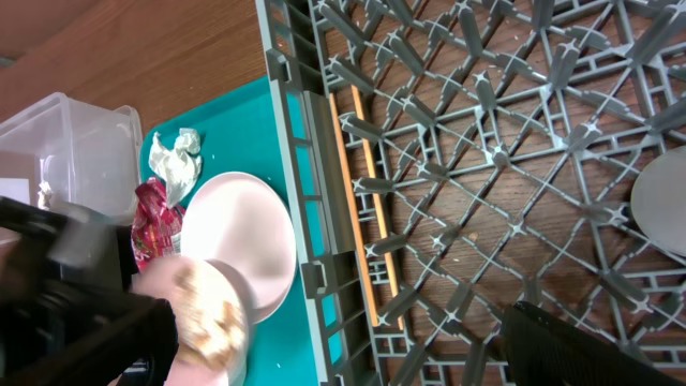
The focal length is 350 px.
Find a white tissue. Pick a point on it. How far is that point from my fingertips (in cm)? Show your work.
Where the fingertips would meet: pixel (339, 319), depth ≈ 9.5 cm
White tissue: pixel (177, 166), depth ≈ 46.3 cm
Forward = object depth - fingertip depth = 46.3 - 9.5 = 36.8 cm
Right of the fingertips ≈ -21.7 cm
Down from the fingertips ≈ -6.8 cm
Distance = √(forward² + right² + down²) = √(36.8² + (-21.7)² + (-6.8)²) = 43.3 cm
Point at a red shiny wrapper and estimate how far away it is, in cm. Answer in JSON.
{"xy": [158, 220], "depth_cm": 48.9}
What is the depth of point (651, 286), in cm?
24.8
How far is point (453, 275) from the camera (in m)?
0.319
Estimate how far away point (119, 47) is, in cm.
57.8
